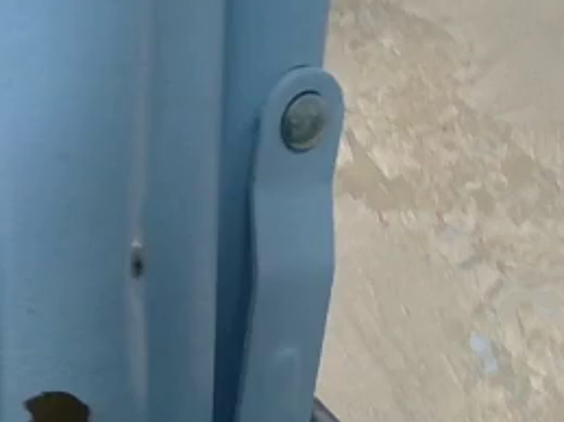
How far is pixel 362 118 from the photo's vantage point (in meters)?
0.365

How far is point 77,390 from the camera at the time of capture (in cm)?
7.0

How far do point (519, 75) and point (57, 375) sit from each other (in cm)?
36.0

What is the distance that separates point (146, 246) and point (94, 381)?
0.037 feet

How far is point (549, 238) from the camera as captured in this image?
328mm

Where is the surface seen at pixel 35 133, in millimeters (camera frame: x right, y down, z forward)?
(-17, -5, 63)

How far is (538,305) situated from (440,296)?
0.103 ft

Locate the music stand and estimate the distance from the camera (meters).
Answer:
(107, 57), 0.062 meters

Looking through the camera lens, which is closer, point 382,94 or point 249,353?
point 249,353

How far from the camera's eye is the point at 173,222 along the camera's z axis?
72 millimetres

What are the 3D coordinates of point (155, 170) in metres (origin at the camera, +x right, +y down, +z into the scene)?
(-0.010, -0.003, 0.070)

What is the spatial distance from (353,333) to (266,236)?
206mm

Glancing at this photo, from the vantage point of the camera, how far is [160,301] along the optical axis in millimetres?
74

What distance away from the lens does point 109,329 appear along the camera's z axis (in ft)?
0.228

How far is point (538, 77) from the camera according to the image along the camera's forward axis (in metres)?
0.403

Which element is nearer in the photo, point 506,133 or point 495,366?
point 495,366

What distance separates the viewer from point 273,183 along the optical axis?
0.080 m

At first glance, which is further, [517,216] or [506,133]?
[506,133]
